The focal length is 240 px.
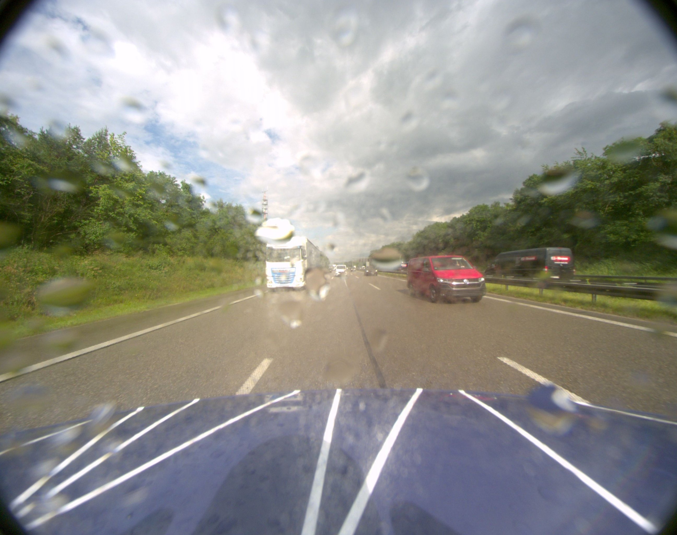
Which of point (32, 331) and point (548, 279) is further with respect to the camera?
point (548, 279)

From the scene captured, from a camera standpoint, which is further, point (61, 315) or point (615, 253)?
point (615, 253)

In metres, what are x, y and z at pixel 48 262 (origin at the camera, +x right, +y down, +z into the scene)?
(-14.09, -0.38, 11.49)

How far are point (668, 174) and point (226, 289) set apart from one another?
5071 centimetres

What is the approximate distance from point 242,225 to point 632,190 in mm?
59802

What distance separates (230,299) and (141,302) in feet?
15.7

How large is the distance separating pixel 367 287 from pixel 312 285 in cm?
643

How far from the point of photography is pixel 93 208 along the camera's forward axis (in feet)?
60.9

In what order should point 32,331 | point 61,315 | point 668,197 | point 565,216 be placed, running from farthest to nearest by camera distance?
point 565,216, point 668,197, point 61,315, point 32,331

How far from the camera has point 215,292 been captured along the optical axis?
17.9 metres

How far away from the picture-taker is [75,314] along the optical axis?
9.98m

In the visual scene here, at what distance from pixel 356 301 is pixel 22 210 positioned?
21.6m

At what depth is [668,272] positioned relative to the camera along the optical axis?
23590 mm

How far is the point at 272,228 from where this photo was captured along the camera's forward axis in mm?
57907

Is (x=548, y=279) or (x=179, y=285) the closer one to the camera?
(x=548, y=279)

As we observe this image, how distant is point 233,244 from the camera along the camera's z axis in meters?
36.6

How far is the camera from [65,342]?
606cm

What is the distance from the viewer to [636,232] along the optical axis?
1111 inches

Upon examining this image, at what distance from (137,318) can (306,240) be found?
11.6 metres

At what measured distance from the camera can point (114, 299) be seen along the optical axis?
1212 centimetres

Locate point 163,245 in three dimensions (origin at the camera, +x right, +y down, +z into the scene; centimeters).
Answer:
(-1678, -233, 2261)

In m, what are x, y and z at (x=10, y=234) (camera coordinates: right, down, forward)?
(-19.11, -2.05, 13.80)

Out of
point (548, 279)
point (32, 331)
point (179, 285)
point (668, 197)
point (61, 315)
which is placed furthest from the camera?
point (668, 197)
